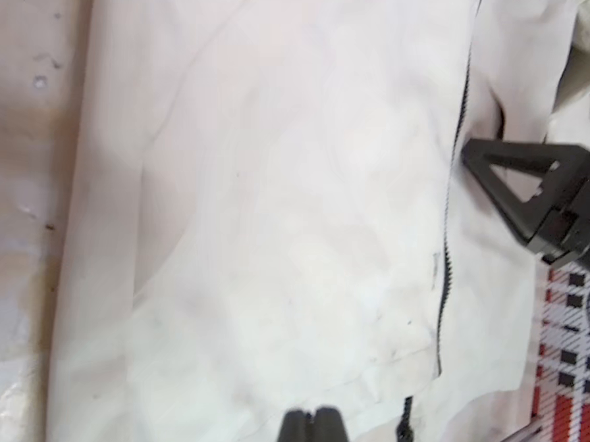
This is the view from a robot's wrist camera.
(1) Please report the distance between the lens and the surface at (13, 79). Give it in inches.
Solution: 4.7 inches from the camera.
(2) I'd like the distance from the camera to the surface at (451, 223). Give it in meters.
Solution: Depth: 0.325 meters.
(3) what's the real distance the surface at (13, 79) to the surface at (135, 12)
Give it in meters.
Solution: About 0.039 meters, straight-line.
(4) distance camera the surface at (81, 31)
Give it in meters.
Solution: The depth is 0.129 meters.
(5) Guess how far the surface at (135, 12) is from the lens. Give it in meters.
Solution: Close to 0.134 meters.
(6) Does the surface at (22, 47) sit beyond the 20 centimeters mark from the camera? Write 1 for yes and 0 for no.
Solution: 0
